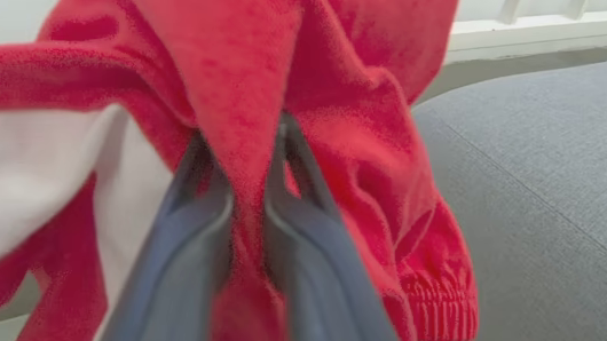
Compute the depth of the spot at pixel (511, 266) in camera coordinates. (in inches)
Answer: 19.3
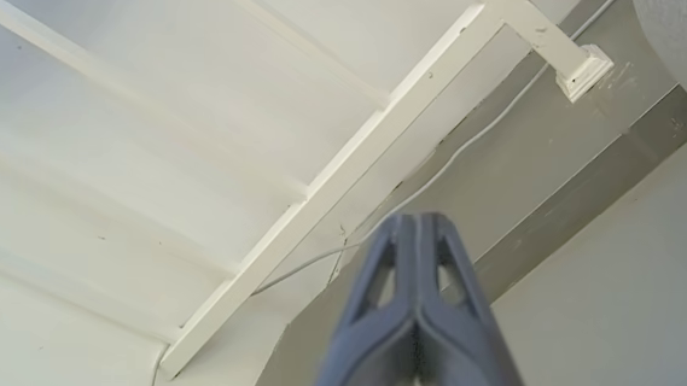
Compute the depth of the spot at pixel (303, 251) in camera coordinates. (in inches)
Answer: 44.4
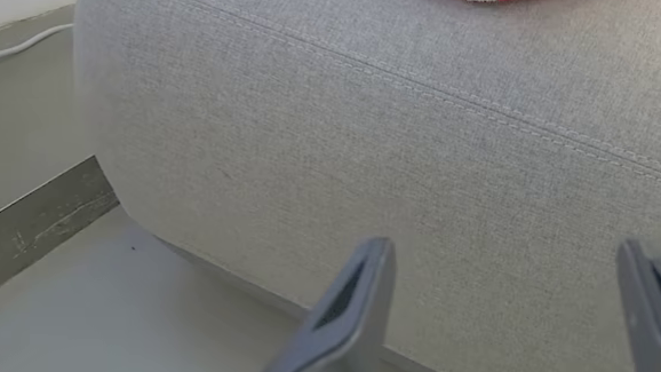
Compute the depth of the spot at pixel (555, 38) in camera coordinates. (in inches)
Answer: 11.9
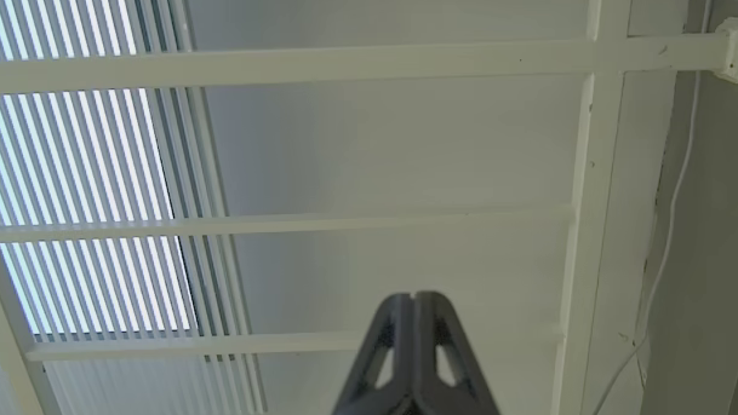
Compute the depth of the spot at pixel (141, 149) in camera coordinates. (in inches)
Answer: 33.1
